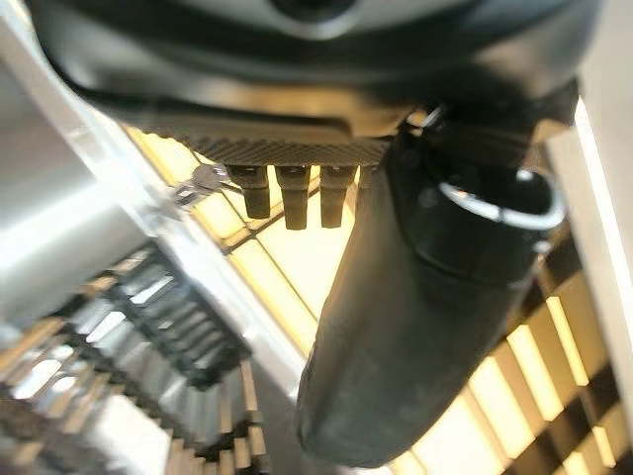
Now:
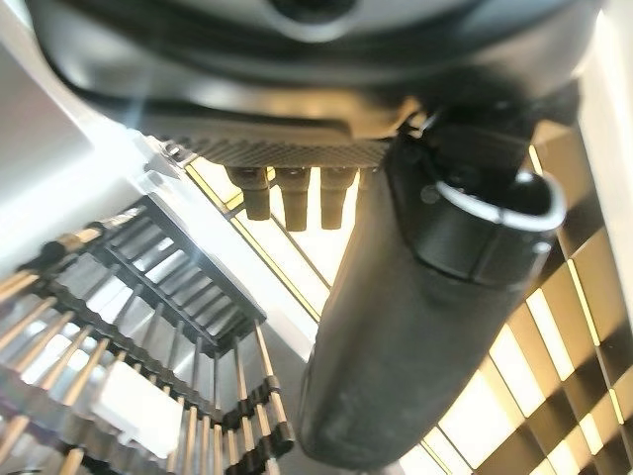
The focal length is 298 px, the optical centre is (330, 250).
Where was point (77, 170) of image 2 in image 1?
[90, 213]
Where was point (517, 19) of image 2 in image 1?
on the gripper
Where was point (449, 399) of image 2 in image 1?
on the gripper
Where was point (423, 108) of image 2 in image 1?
on the gripper
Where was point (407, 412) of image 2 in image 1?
on the gripper
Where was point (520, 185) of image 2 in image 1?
on the gripper
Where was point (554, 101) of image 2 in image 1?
on the gripper
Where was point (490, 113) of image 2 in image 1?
on the gripper
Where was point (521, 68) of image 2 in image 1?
on the gripper
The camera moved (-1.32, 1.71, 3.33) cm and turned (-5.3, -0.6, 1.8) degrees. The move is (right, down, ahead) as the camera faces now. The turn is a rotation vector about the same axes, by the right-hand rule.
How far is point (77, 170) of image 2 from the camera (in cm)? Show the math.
Same point in image 1: (90, 213)
Lens distortion: small
With the camera's turn undone = (90, 213) rotated by (5.3, 0.6, -1.8) degrees = (90, 193)
Disparity in y = 193 - 170 = 23 px
Pixels from centre = 193 - 250 = -57 px
Depth = (focal length * move down - pixels from centre * move ahead) / disparity = (298 * 1.71 - (-57) * 3.33) / 23 = (509.58 - (-189.81)) / 23 = 699.39 / 23 = 30.4 cm
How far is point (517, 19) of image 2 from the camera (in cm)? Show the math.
Same point in image 1: it moves with the camera, so can't triangulate
Estimated depth: about 3.8 cm
